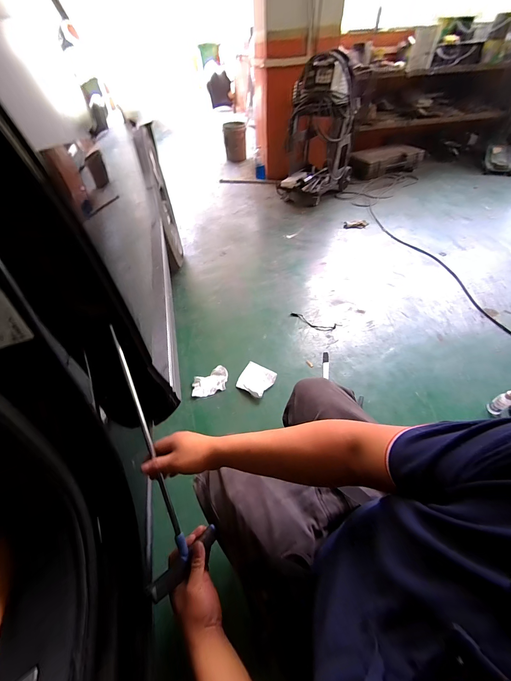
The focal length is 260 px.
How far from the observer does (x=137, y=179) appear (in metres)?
0.756

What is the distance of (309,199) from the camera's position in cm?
226.3

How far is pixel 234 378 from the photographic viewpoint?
1.136 meters

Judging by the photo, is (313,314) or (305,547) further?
(313,314)

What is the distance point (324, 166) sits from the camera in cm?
233.6

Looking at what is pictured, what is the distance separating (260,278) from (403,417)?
1021 mm

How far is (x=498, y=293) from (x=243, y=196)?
1988mm

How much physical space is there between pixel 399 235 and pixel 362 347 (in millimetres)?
1339

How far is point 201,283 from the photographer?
1.566m

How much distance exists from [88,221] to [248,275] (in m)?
0.968

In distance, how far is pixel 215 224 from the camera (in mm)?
2091

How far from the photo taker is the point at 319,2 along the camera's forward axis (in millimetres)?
1808

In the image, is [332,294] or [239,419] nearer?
[239,419]

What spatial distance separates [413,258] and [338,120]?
1185mm

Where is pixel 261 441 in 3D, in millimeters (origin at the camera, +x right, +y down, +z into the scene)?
(10, 169, 437)

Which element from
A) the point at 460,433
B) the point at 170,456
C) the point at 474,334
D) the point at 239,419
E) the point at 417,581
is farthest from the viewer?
the point at 474,334

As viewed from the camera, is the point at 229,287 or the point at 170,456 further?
the point at 229,287

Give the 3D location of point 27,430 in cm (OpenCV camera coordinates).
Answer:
(-29.8, 11.8, 34.2)

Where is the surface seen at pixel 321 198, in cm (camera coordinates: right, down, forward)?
(57.9, -124.4, 229.0)

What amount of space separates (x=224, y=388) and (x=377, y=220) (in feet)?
6.050

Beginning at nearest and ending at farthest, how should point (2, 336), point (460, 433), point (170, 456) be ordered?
point (460, 433) → point (2, 336) → point (170, 456)

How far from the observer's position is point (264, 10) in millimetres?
1835

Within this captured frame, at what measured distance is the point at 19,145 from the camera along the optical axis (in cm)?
25.0
